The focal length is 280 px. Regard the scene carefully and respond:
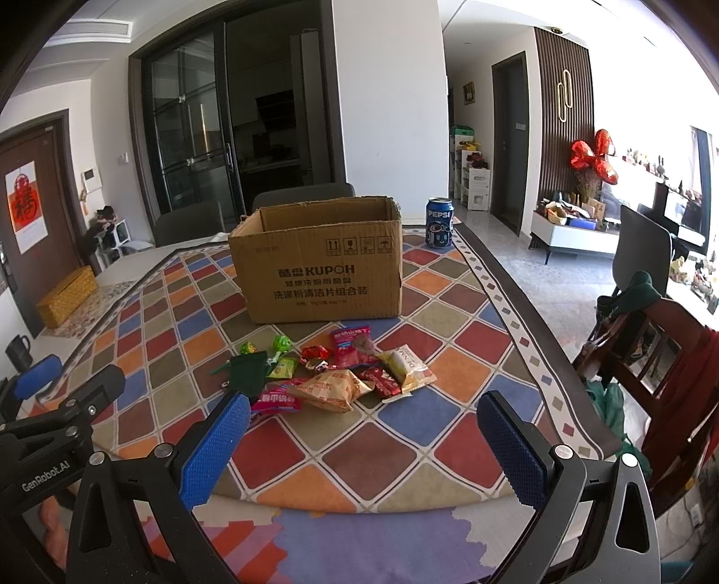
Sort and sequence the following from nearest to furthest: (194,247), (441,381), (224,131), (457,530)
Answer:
(457,530) → (441,381) → (194,247) → (224,131)

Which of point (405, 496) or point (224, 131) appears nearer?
point (405, 496)

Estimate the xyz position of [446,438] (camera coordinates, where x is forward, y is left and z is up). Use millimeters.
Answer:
(239, -80, -125)

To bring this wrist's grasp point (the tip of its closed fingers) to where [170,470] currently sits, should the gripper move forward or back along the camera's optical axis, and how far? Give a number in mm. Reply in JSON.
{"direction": "back", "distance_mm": 76}

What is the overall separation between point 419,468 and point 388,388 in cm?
9.2

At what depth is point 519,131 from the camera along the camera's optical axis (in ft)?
7.65

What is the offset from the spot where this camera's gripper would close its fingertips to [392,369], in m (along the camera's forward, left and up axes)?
(0.178, -0.031, -0.031)

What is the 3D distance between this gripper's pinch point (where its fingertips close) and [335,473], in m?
0.14

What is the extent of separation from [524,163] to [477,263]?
2.92m

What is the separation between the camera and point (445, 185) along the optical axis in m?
1.47

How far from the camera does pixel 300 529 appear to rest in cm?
17.4

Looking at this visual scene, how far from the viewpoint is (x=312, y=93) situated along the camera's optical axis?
1.29 m

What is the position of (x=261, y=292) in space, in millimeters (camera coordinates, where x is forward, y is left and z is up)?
(377, 145, 24)

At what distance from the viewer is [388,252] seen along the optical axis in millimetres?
341

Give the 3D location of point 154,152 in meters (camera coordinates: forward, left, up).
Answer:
(1.354, 1.540, 1.157)

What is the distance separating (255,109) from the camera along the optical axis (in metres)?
2.72

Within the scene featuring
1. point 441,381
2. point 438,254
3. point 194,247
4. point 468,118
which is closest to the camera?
point 441,381

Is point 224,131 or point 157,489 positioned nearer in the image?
point 157,489

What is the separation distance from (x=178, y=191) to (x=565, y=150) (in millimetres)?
3287

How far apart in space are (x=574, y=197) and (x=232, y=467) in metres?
2.93

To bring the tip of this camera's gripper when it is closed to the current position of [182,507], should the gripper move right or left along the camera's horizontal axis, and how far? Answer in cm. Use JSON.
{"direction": "left", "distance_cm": 4.3}

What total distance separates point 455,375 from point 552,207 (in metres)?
2.36

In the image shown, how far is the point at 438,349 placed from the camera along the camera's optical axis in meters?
0.35

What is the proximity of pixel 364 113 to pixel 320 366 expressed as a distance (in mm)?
1447

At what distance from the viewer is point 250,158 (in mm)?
3094

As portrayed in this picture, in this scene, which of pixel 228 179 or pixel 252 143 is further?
pixel 252 143

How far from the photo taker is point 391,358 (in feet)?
1.01
